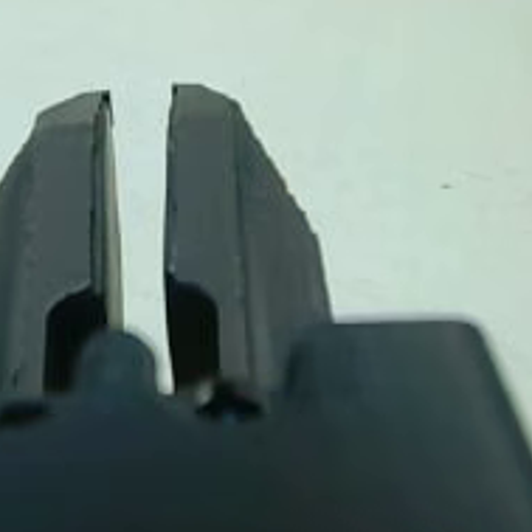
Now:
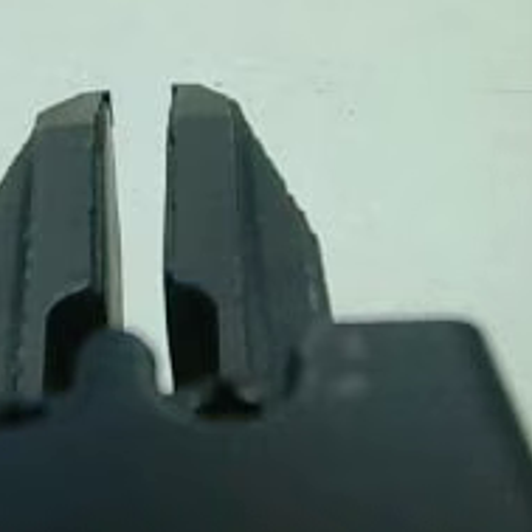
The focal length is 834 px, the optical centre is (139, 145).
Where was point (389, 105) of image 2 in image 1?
out of view
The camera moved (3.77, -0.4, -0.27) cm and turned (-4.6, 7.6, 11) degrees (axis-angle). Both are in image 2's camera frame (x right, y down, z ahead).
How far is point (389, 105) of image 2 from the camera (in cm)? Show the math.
In image 1: out of view, so can't triangulate
Estimated depth ≈ 29.6 cm
